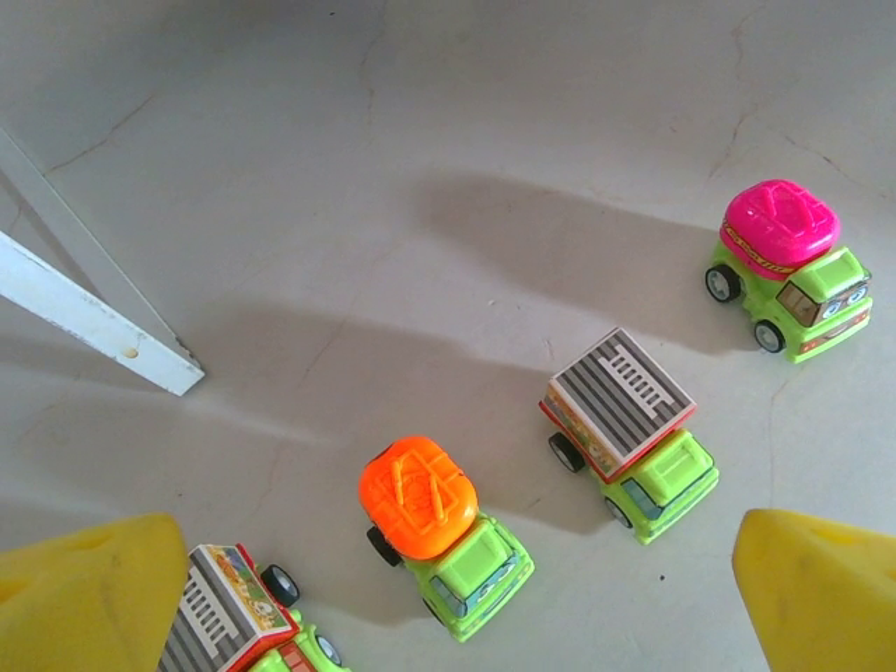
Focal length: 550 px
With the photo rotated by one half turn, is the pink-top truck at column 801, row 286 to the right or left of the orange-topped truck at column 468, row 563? Left
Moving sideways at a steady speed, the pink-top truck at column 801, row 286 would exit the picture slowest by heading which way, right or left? Left
